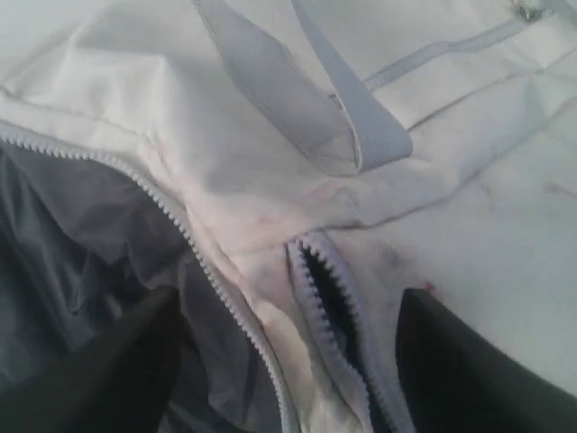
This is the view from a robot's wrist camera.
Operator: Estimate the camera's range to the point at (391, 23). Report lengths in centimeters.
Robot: 31 centimeters
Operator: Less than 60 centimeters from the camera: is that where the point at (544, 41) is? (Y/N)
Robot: Y
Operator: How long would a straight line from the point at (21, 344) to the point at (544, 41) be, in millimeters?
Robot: 375 millimeters
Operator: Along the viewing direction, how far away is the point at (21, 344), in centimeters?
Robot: 23 centimeters
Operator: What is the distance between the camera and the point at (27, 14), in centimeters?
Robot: 26 centimeters
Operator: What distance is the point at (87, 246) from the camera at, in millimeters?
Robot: 231 millimeters
